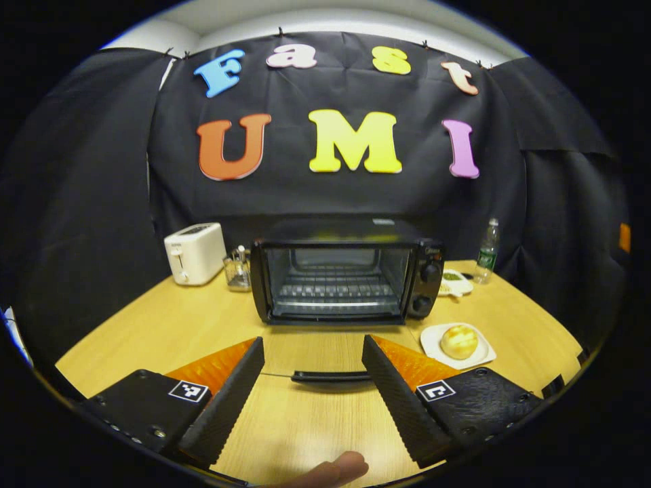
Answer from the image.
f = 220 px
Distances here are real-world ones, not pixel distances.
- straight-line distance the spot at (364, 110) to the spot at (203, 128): 626 mm.
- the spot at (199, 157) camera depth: 669 mm.
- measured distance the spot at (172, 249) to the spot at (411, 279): 571 mm.
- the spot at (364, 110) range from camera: 657 mm.
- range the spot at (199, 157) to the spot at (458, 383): 931 mm.
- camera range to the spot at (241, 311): 432 mm.
